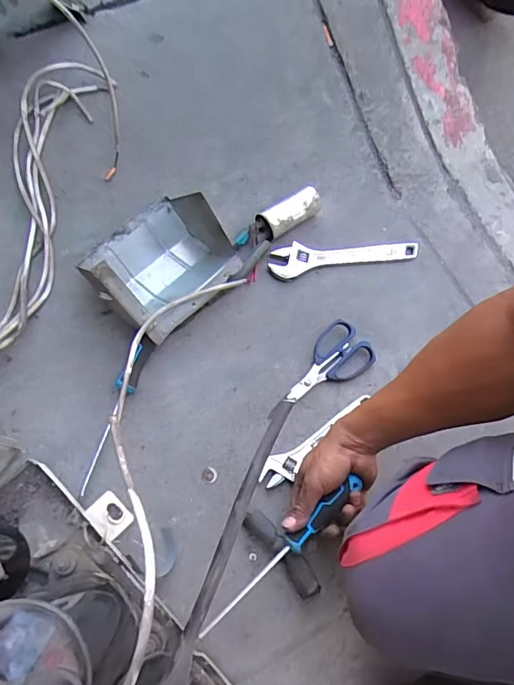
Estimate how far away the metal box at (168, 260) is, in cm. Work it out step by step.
Endpoints: (113, 308), (216, 217)
Real size ≈ 19.3 cm
Apparent size = √((216 - 113)² + (308 - 217)²) = 137 px
Focal length ≈ 470 px
Depth = focal length · real size / apparent size = 470 · 19.3 / 137 = 66.2 cm
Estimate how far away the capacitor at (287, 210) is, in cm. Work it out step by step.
Endpoints: (258, 230), (319, 196)
Real size ≈ 11.0 cm
Apparent size = √((319 - 258)² + (230 - 196)²) = 70 px
Depth = focal length · real size / apparent size = 470 · 11.0 / 70 = 73.9 cm
